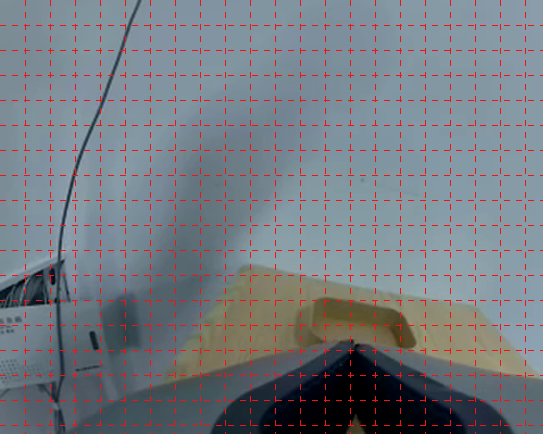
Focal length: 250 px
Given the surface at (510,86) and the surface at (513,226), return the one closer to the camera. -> That's the surface at (510,86).
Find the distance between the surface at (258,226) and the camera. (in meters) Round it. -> Roughly 0.57 m from the viewpoint.
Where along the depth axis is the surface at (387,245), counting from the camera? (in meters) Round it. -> Maybe 0.51 m.
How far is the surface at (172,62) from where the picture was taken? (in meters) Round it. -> Depth: 0.53 m.
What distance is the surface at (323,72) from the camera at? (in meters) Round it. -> About 0.47 m.
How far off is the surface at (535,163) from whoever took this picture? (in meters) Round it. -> I'd estimate 0.38 m.
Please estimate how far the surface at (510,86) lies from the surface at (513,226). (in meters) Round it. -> About 0.35 m.
